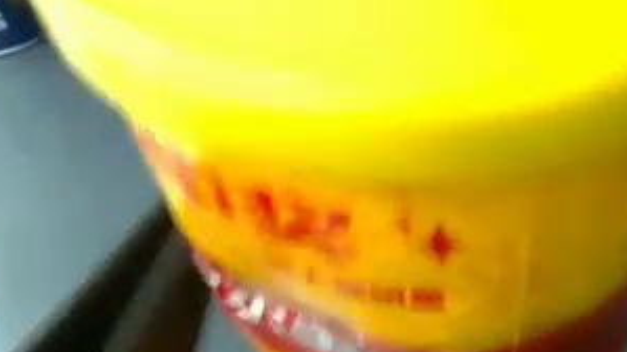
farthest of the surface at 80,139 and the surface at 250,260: the surface at 80,139
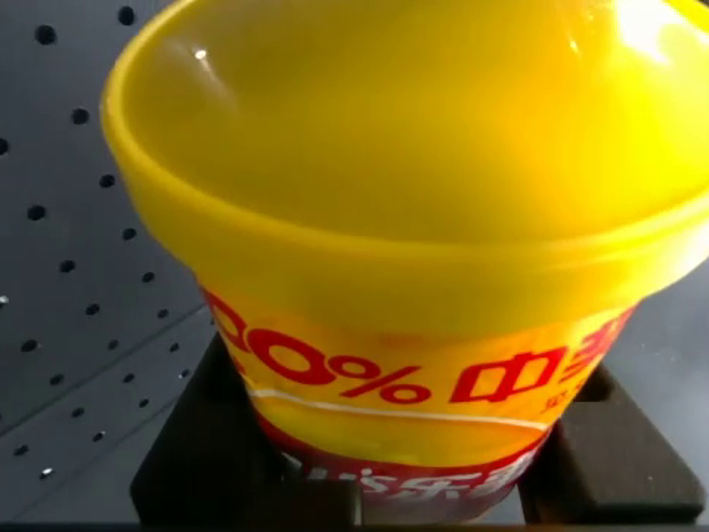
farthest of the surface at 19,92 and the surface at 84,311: the surface at 84,311
